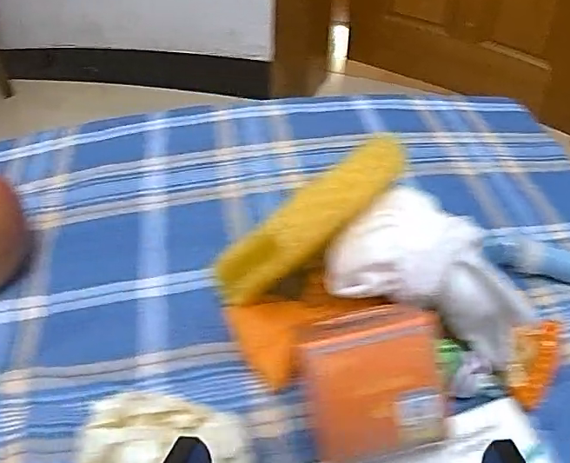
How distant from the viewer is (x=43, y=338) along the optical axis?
236 millimetres

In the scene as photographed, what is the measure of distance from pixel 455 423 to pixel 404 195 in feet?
0.312

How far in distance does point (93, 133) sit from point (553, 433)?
34.6 centimetres

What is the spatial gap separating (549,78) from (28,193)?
4.868 ft

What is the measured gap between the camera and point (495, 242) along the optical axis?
0.284 m

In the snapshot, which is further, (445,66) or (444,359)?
(445,66)

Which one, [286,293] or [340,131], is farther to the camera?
[340,131]

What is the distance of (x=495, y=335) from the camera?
0.197 meters

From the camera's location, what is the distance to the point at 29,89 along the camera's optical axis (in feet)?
5.552

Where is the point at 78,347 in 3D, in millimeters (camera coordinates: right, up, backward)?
(-98, -51, -233)

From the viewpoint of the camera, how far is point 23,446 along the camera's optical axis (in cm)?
19.3

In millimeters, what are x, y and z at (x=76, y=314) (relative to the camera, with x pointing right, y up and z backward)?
(-103, -38, -247)

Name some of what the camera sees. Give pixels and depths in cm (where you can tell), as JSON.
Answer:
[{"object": "white cloth", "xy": [420, 248], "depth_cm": 19.8}, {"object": "yellow sponge", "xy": [316, 221], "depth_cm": 19.2}, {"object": "snack wrapper", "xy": [533, 361], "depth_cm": 21.2}, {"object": "orange box", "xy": [373, 387], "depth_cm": 15.8}, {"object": "crumpled tissue", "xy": [158, 456]}]

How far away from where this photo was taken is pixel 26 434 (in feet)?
0.648

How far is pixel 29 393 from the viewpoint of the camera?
21.3cm

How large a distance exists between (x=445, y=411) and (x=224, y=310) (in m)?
0.122

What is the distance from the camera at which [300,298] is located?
24.0cm

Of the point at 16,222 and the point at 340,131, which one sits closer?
the point at 16,222
